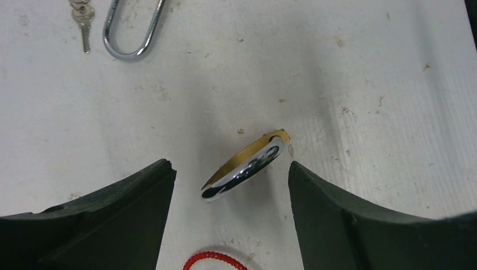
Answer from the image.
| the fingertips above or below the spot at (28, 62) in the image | below |
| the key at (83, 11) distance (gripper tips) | 0.201 m |
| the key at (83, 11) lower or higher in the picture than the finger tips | higher |
